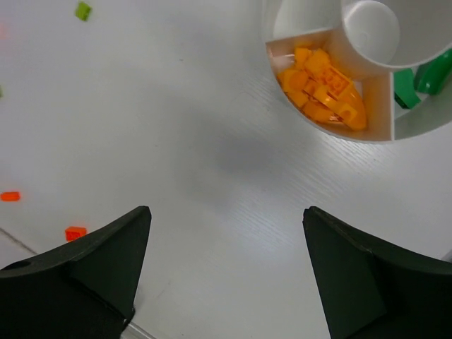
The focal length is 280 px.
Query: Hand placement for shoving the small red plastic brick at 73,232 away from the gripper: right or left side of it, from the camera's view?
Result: Right.
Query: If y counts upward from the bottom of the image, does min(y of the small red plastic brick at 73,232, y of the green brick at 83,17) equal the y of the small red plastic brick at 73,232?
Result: Yes.
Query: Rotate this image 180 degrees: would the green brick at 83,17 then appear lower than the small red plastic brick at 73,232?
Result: Yes.
